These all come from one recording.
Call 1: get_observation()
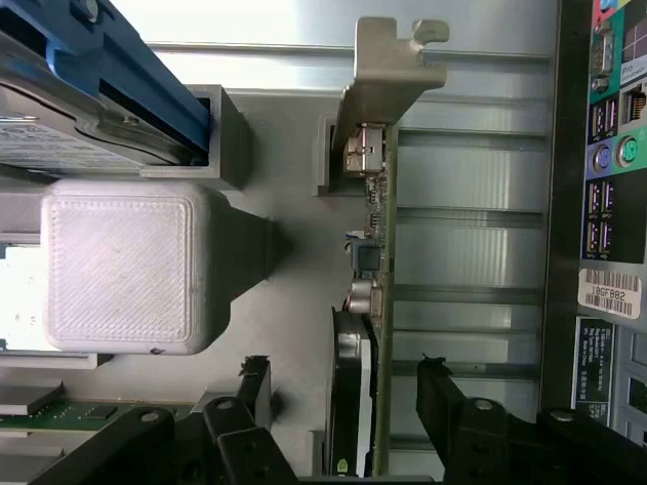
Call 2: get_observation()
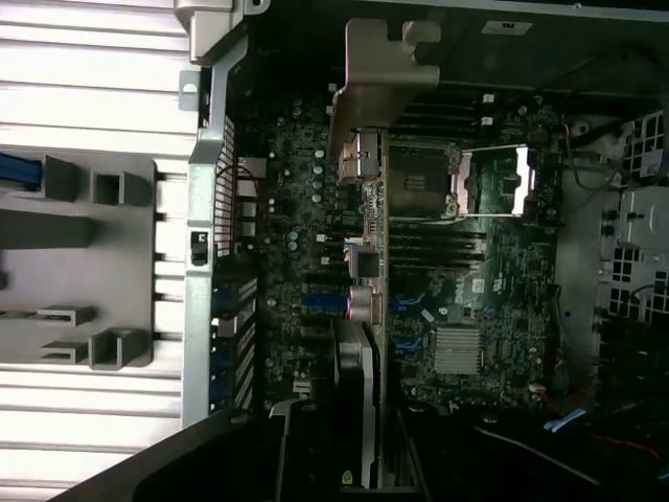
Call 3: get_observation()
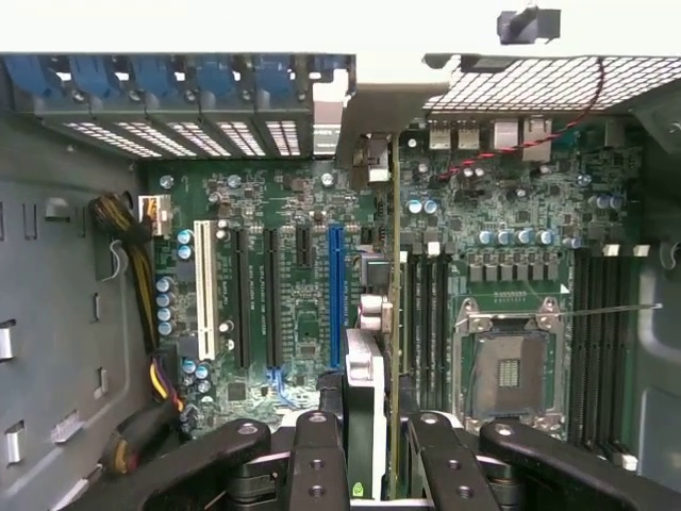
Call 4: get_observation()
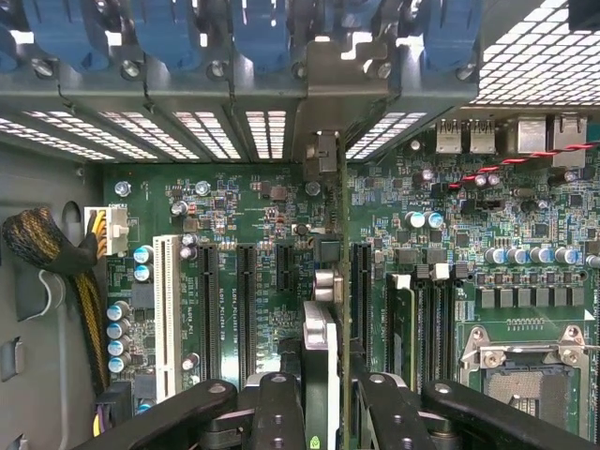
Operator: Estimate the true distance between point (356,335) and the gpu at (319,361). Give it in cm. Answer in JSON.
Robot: {"result_cm": 8.4}
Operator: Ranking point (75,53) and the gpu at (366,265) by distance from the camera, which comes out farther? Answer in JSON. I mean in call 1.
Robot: {"result": "gpu at (366,265)"}
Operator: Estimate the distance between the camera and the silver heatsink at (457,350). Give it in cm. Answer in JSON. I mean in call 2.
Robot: {"result_cm": 39.4}
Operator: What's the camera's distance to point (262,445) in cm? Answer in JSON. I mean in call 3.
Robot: {"result_cm": 9.7}
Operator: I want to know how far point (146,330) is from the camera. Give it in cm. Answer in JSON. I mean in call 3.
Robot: {"result_cm": 25.9}
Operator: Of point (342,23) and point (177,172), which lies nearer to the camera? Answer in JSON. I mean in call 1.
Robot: {"result": "point (177,172)"}
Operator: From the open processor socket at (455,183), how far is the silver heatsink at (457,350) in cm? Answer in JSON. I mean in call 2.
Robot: {"result_cm": 15.9}
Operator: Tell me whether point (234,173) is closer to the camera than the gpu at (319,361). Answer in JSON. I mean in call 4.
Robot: {"result": false}
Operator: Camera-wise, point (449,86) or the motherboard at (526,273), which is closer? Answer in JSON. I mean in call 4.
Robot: {"result": "point (449,86)"}
